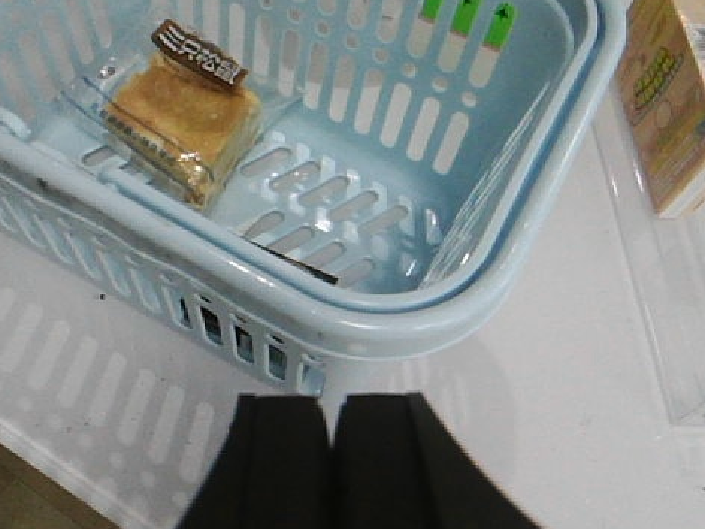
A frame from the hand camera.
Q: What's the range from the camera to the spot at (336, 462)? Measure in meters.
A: 0.099 m
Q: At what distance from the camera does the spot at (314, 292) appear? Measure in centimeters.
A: 23.9 cm
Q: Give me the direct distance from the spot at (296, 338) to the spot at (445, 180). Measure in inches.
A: 9.6 in
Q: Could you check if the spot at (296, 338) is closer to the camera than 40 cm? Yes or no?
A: Yes
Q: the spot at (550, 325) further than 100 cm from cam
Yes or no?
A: No
